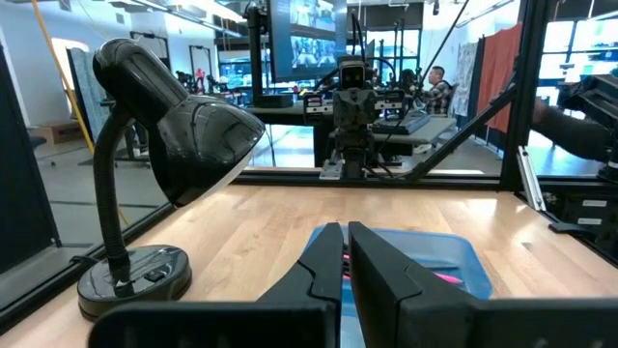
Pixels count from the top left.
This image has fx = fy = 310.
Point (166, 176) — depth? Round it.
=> The depth of point (166, 176) is 12 inches.
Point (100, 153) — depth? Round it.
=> The depth of point (100, 153) is 14 inches.
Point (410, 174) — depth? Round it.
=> The depth of point (410, 174) is 30 inches.
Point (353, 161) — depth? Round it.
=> The depth of point (353, 161) is 30 inches.
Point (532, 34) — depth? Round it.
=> The depth of point (532, 34) is 24 inches.
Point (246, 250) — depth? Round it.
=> The depth of point (246, 250) is 19 inches.
